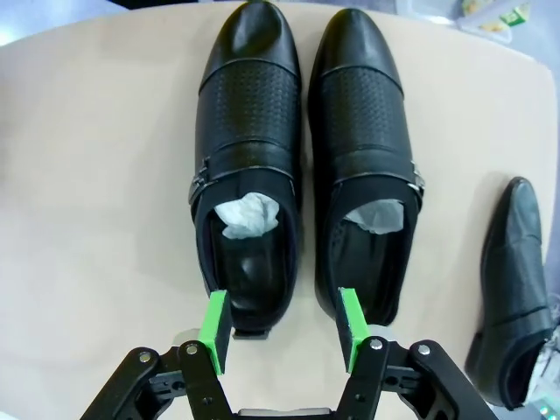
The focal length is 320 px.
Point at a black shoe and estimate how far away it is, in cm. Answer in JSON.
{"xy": [362, 155], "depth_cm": 20.6}
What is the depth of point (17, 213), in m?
0.277
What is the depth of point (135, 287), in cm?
29.9
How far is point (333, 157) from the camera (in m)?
0.216
